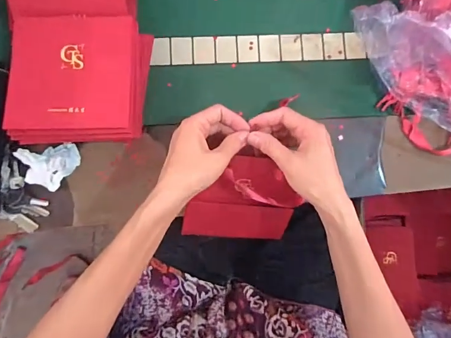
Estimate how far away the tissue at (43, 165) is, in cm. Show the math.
Endpoints: (13, 155), (80, 156)
True size ≈ 8.6 cm
Size in pixels = √((80 − 13)² + (156 − 155)²) = 67 px
Focal length ≈ 360 px
Depth = focal length × true size ÷ size in pixels = 360 × 8.6 ÷ 67 = 46.2 cm
